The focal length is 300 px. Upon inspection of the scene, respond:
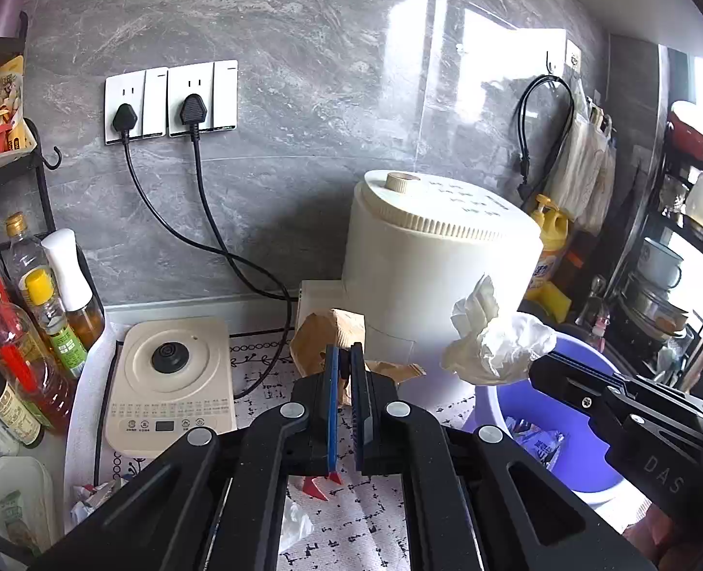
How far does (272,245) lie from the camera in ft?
1.369

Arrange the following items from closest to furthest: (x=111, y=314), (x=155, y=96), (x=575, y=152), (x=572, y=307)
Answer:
1. (x=155, y=96)
2. (x=111, y=314)
3. (x=575, y=152)
4. (x=572, y=307)

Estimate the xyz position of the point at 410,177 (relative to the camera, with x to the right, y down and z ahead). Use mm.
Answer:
(64, -116, 305)

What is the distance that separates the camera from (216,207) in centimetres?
35.7

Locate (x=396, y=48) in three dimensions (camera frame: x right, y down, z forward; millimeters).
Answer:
(65, -320, 308)

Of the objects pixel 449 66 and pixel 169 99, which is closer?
pixel 169 99

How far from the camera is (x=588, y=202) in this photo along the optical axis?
504mm

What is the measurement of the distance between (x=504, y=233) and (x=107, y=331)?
52.2 centimetres

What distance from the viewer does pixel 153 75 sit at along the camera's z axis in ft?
0.730

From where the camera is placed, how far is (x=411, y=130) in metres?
0.387

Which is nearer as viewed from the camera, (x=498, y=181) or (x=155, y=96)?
(x=155, y=96)

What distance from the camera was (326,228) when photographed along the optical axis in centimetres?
43.2

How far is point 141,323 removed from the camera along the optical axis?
0.381 metres

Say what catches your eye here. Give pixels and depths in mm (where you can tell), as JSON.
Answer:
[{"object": "cream appliance", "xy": [438, 257], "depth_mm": 235}, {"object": "basin", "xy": [583, 471]}, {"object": "tissue", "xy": [492, 349], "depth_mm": 141}]

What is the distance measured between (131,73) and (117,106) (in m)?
0.043

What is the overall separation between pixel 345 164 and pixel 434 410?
1.170ft

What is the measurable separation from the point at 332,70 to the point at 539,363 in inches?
14.83

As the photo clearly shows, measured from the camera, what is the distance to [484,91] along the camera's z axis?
379 mm
